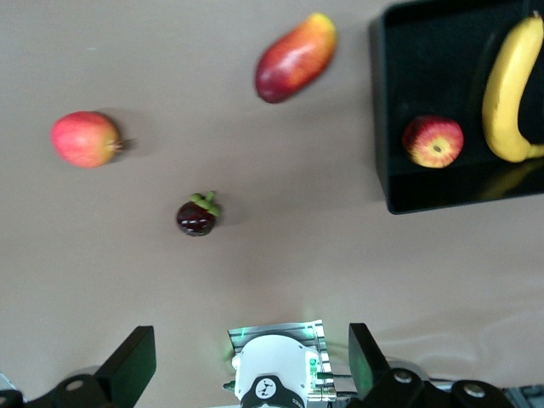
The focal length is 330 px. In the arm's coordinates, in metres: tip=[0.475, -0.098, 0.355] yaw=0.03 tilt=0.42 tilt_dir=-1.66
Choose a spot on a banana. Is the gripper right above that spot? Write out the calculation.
Banana: at (507, 94)
Where the gripper would land: (279, 130)
Error right in the image ≈ 0.293 m
Error up in the image ≈ 0.053 m
Image right, in the arm's axes = (cos(yaw), sin(yaw)) = (cos(0.03), sin(0.03)) = (1.000, 0.030)
Image up, in the arm's axes = (-sin(yaw), cos(yaw)) = (-0.030, 1.000)
Move = error right * image right + error up * image up = 0.293 * (1.000, 0.030) + 0.053 * (-0.030, 1.000) = (0.291, 0.062) m
Target = tip + move = (0.475, -0.098) + (0.291, 0.062) = (0.766, -0.036) m
Distance to move = sqrt(0.291^2 + 0.062^2) = 0.298 m
Lined up (within 0.02 m)? 0.298 >= 0.02, so no
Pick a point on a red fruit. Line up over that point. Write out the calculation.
Red fruit: at (85, 138)
Where the gripper would land: (279, 130)
Error right in the image ≈ -0.251 m
Error up in the image ≈ 0.013 m (measured in the arm's xy plane; from this camera angle, the point appears below the landing spot)
Image right, in the arm's axes = (cos(yaw), sin(yaw)) = (cos(0.03), sin(0.03)) = (1.000, 0.030)
Image up, in the arm's axes = (-sin(yaw), cos(yaw)) = (-0.030, 1.000)
Move = error right * image right + error up * image up = -0.251 * (1.000, 0.030) + 0.013 * (-0.030, 1.000) = (-0.251, 0.005) m
Target = tip + move = (0.475, -0.098) + (-0.251, 0.005) = (0.224, -0.093) m
Distance to move = sqrt((-0.251)^2 + 0.005^2) = 0.251 m
Already lined up (within 0.02 m)? 0.251 >= 0.02, so no
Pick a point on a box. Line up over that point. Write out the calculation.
Box: at (400, 84)
Where the gripper would land: (279, 130)
Error right in the image ≈ 0.166 m
Error up in the image ≈ 0.062 m
Image right, in the arm's axes = (cos(yaw), sin(yaw)) = (cos(0.03), sin(0.03)) = (1.000, 0.030)
Image up, in the arm's axes = (-sin(yaw), cos(yaw)) = (-0.030, 1.000)
Move = error right * image right + error up * image up = 0.166 * (1.000, 0.030) + 0.062 * (-0.030, 1.000) = (0.164, 0.067) m
Target = tip + move = (0.475, -0.098) + (0.164, 0.067) = (0.639, -0.031) m
Distance to move = sqrt(0.164^2 + 0.067^2) = 0.177 m
Already lined up (within 0.02 m)? 0.177 >= 0.02, so no
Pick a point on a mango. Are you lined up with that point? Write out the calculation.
Mango: at (295, 59)
Where the gripper would land: (279, 130)
Error right in the image ≈ 0.023 m
Error up in the image ≈ 0.100 m
Image right, in the arm's axes = (cos(yaw), sin(yaw)) = (cos(0.03), sin(0.03)) = (1.000, 0.030)
Image up, in the arm's axes = (-sin(yaw), cos(yaw)) = (-0.030, 1.000)
Move = error right * image right + error up * image up = 0.023 * (1.000, 0.030) + 0.100 * (-0.030, 1.000) = (0.020, 0.101) m
Target = tip + move = (0.475, -0.098) + (0.020, 0.101) = (0.495, 0.003) m
Distance to move = sqrt(0.020^2 + 0.101^2) = 0.103 m
Lined up (within 0.02 m)? 0.103 >= 0.02, so no
